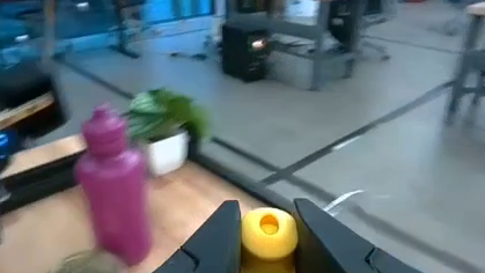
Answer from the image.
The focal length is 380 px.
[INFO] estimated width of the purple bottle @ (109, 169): 6.7 cm
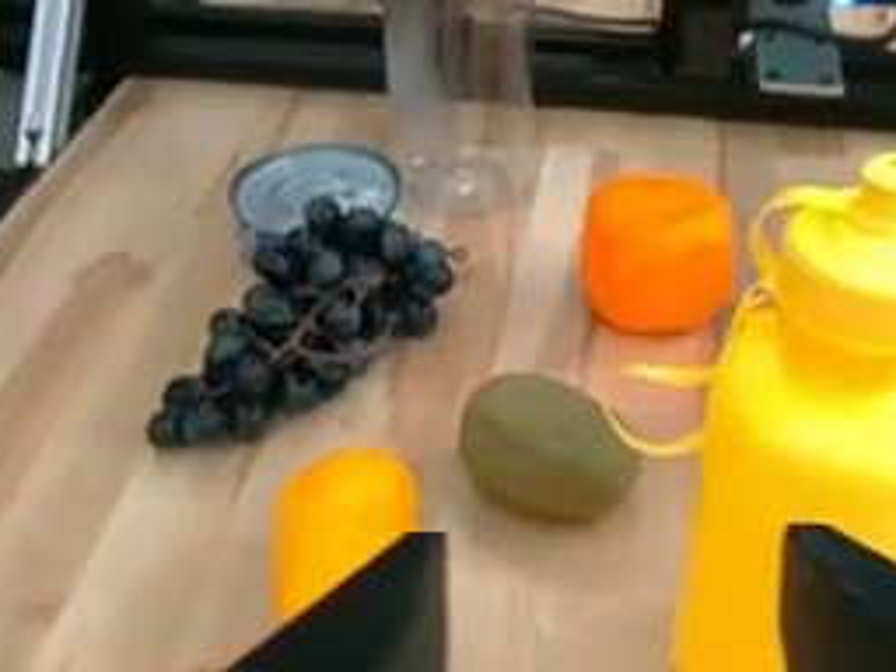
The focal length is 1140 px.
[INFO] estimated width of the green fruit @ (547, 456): 4.9 cm
